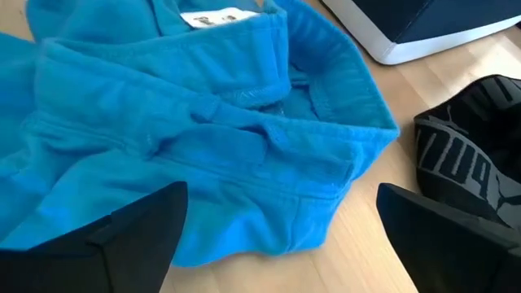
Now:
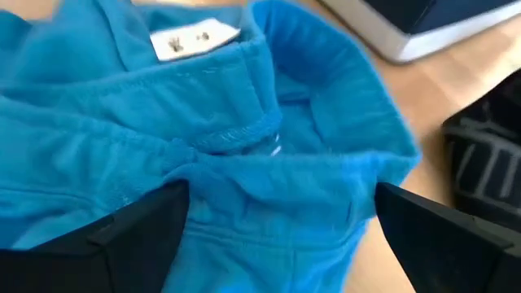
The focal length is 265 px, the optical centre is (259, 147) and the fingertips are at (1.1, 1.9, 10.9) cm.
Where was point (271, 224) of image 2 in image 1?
[283, 173]
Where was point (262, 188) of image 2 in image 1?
[282, 143]
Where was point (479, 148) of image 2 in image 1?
[439, 135]
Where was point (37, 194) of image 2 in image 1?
[81, 132]
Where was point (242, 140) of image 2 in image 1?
[260, 99]
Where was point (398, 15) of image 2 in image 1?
[386, 26]
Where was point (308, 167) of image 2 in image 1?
[320, 131]
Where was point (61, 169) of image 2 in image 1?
[102, 110]
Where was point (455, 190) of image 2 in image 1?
[418, 168]
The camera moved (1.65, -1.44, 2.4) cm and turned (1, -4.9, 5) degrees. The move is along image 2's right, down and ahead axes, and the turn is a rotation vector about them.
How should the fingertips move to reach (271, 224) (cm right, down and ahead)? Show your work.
In image 1: (283, 173)
Lens distortion: small
Without the rotation = (283, 173) rotated by (-1, 4.9, -5) degrees = (309, 175)
Shift in y = 175 - 224 = -49 px
Pixels from centre = 175 - 147 = 28 px
Depth = (focal length × move down - pixels from centre × move ahead) / shift = (265 × (-1.44) - 28 × 2.4) / (-49) = (-381.6 - 67.2) / (-49) = -448.8 / (-49) = 9.2 cm
Right of the camera = (x - centre x) × depth / focal length = (271 - 259) × 9.2 / 265 = 0.4 cm
Down from the camera = (y - centre y) × depth / focal length = (224 - 147) × 9.2 / 265 = 2.7 cm
From the fingertips = (right, down, depth) - fingertips = (0.4, 2.7, 9.2) - (1.1, 1.9, 10.9) = (-0.7, 0.8, -1.7) cm
Between the fingers? yes
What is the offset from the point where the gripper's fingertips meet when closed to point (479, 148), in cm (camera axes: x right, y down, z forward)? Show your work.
In image 1: (439, 135)
Lens distortion: small
Without the rotation = (439, 135) rotated by (-1, 4.9, -5) degrees = (472, 121)
Shift in y = 121 - 148 = -27 px
Pixels from centre = 121 - 147 = -26 px
Depth = (focal length × move down - pixels from centre × move ahead) / shift = (265 × (-1.44) - (-26) × 2.4) / (-27) = (-381.6 - (-62.4)) / (-27) = -319.2 / (-27) = 11.8 cm
Right of the camera = (x - centre x) × depth / focal length = (479 - 259) × 11.8 / 265 = 9.8 cm
Down from the camera = (y - centre y) × depth / focal length = (148 - 147) × 11.8 / 265 = 0.0 cm
From the fingertips = (right, down, depth) - fingertips = (9.8, 0.0, 11.8) - (1.1, 1.9, 10.9) = (8.7, -1.9, 0.9) cm
Between the fingers? no
